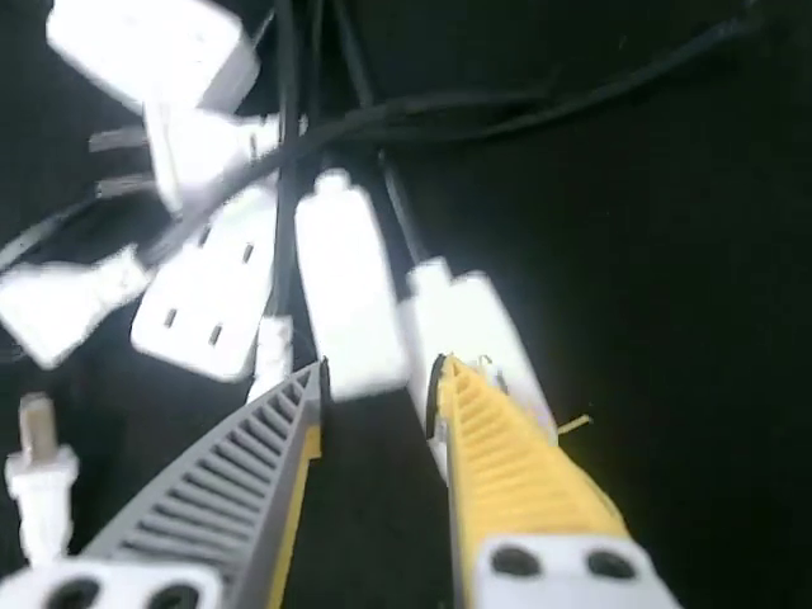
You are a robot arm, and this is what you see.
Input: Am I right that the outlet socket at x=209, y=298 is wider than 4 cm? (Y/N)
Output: N
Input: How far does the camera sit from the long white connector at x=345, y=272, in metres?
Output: It's roughly 0.150 m from the lens.
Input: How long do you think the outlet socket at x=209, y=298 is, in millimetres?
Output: close to 47 mm
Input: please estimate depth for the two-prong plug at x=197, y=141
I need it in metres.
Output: Estimated at 0.152 m.
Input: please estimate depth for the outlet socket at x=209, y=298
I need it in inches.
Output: Looks like 6.1 in.
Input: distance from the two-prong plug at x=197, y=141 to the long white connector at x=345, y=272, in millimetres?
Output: roughly 52 mm
